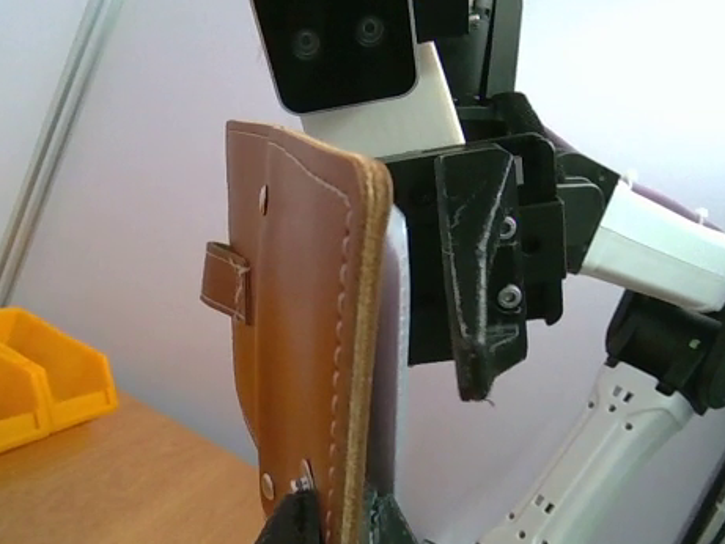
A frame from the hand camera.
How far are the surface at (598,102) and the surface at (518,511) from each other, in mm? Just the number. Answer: 500
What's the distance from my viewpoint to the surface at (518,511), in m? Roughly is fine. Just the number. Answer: 0.49
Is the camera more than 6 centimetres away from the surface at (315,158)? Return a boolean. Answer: True
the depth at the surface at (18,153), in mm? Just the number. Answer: 851
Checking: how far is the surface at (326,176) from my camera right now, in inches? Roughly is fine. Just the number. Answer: 3
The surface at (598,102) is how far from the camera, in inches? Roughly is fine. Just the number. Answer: 30
